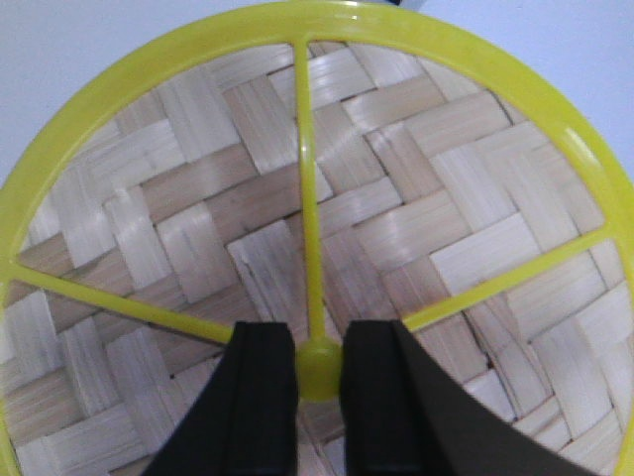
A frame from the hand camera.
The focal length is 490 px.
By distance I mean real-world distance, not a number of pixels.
1. Can you measure the spot at pixel column 289, row 126 to the spot at pixel column 504, row 185? Answer in a sentence.
The distance from the spot at pixel column 289, row 126 to the spot at pixel column 504, row 185 is 6.8 cm.
2. From this vantage point, how far off is the spot at pixel column 504, row 185? Answer in a sentence.
From where the picture was taken, the spot at pixel column 504, row 185 is about 15.0 cm away.
3. How far off is the spot at pixel column 232, row 392 from whoever took this picture? Answer in a sentence.
The z-distance from the camera to the spot at pixel column 232, row 392 is 8.8 cm.
4. How far is the spot at pixel column 279, row 419 away from the spot at pixel column 264, row 102? Answer in a sentence.
A string stretched from the spot at pixel column 279, row 419 to the spot at pixel column 264, row 102 would measure 9.8 cm.
5. Check whether the spot at pixel column 279, row 419 lies at a greater depth than the spot at pixel column 604, row 100. Answer yes or no.
no
6. How far into the scene is the spot at pixel column 289, row 126, counting from the camera? Answer in a sentence.
The spot at pixel column 289, row 126 sits 14.8 cm from the camera.
